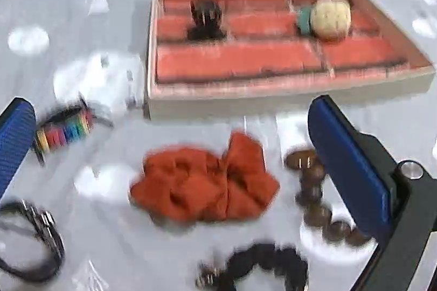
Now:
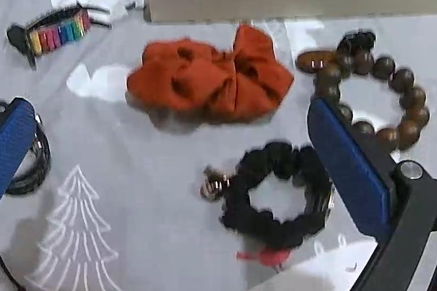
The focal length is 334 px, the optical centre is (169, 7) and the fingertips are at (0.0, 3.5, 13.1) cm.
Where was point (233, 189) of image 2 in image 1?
[223, 281]
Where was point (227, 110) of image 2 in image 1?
[219, 216]
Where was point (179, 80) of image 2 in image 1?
[177, 196]
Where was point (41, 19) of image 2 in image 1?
[47, 118]
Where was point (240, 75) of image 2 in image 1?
[231, 184]
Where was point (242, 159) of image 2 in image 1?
[231, 257]
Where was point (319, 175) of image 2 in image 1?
[296, 271]
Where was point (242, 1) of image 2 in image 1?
[236, 102]
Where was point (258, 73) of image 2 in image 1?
[248, 185]
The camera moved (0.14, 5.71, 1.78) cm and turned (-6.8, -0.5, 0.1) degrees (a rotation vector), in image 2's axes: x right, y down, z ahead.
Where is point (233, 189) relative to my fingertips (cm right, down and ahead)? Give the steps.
Match in image 1: (223, 281)
Lens distortion: too large to triangulate
Depth ≈ 15.5 cm
Right of the camera ≈ 3.4 cm
Down from the camera ≈ 9.6 cm
Offset = (right, down, depth) - fingertips = (3.4, 9.6, 15.5) - (0.0, 3.5, 13.1) = (3.4, 6.1, 2.4) cm
If I closed now, would that point be between the fingertips? no
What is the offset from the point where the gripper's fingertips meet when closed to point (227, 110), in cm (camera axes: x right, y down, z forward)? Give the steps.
Match in image 1: (219, 216)
Lens distortion: too large to triangulate
Depth ≈ 19.4 cm
Right of the camera ≈ 3.5 cm
Down from the camera ≈ 6.2 cm
Offset = (right, down, depth) - fingertips = (3.5, 6.2, 19.4) - (0.0, 3.5, 13.1) = (3.5, 2.7, 6.3) cm
If I closed now, would that point be between the fingertips? no
